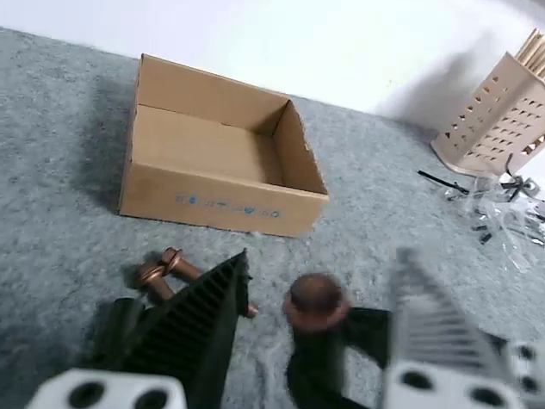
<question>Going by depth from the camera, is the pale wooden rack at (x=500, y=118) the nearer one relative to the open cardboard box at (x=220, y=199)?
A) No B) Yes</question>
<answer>A) No</answer>
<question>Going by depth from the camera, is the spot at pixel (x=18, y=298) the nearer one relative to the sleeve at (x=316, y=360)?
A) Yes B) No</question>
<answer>B) No</answer>
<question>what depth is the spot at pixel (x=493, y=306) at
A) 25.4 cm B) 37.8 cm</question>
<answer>B) 37.8 cm</answer>
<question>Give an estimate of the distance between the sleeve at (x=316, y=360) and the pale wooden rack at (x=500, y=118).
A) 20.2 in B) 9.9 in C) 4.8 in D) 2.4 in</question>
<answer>A) 20.2 in</answer>
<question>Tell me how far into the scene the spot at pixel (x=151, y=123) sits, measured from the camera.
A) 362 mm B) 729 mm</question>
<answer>A) 362 mm</answer>
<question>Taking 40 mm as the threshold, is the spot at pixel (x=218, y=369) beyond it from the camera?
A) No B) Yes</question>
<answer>B) Yes</answer>
